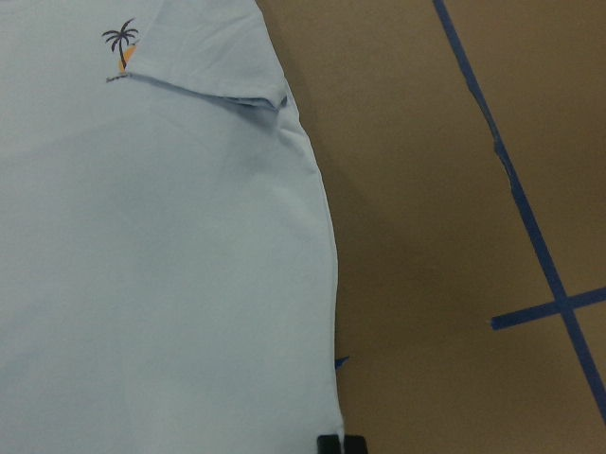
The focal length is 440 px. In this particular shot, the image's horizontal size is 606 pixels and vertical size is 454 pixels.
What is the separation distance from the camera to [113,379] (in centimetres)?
34.8

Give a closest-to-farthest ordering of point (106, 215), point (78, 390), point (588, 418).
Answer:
point (588, 418) < point (78, 390) < point (106, 215)

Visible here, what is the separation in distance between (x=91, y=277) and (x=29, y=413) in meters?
0.115

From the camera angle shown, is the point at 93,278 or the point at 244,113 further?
the point at 244,113

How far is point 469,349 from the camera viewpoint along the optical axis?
0.345 m

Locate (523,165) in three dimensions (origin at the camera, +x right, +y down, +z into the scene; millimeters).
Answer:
(190, -53, 379)

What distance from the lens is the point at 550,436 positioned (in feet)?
1.060

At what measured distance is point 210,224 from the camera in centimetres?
37.2

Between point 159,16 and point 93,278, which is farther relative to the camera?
point 159,16

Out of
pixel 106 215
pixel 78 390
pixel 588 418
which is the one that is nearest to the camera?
pixel 588 418

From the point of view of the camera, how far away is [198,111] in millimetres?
408

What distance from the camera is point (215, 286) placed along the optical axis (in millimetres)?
358

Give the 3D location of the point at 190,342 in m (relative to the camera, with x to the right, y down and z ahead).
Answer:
(-0.090, 0.093, 0.346)

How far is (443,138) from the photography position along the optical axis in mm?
395

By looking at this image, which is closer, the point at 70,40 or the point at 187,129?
the point at 187,129

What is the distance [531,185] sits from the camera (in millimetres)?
373

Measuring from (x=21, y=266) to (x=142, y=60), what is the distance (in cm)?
22.7

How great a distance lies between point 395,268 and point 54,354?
11.43 inches

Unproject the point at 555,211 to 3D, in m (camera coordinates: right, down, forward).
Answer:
(0.210, -0.012, 0.365)

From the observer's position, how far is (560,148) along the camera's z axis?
37.9 centimetres

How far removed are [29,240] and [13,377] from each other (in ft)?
0.385

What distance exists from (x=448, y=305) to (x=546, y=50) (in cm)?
25.8

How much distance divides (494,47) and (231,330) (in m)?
0.352
